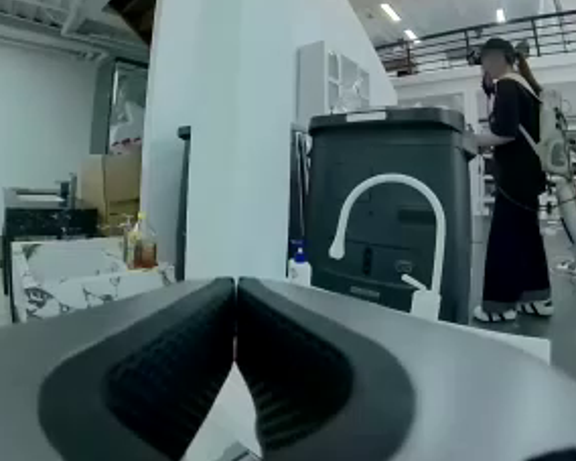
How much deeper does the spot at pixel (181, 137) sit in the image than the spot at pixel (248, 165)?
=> 0.61 metres
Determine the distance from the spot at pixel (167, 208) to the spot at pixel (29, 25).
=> 3.15 metres
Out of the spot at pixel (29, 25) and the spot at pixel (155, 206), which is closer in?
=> the spot at pixel (155, 206)
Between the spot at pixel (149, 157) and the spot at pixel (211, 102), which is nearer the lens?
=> the spot at pixel (211, 102)
